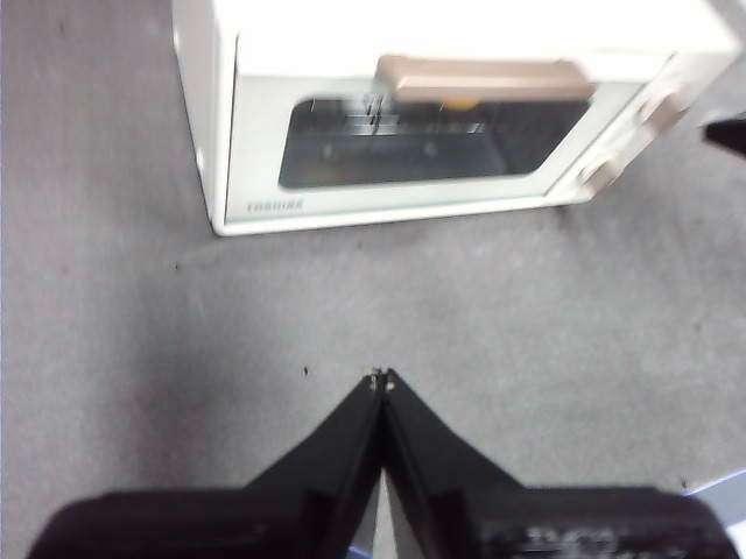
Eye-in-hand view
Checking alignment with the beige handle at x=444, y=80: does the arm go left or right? right
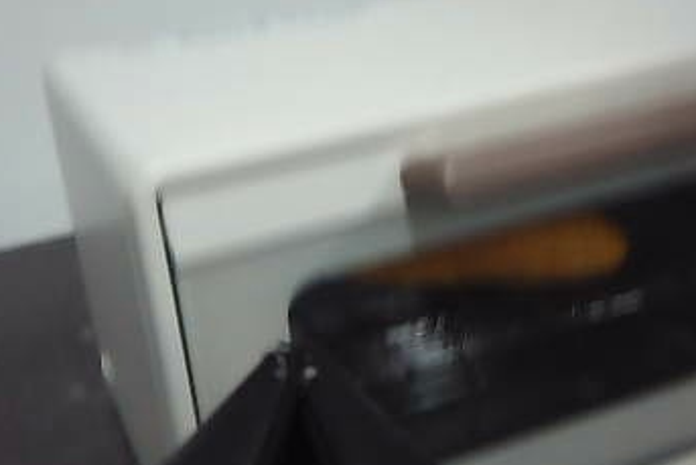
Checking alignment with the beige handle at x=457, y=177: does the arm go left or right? right
